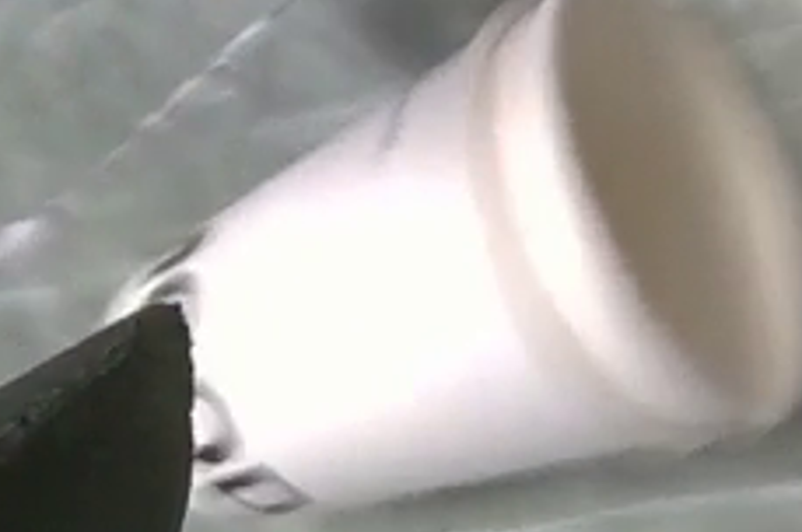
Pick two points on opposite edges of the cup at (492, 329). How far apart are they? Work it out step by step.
Real span: about 7.0 cm
Opposite edges: (382, 108), (559, 462)
Apparent span = sqrt((559 - 382)^2 + (462 - 108)^2) = 396 px
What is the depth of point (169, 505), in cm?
13.9
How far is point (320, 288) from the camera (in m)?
0.25
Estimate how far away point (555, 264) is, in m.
0.22
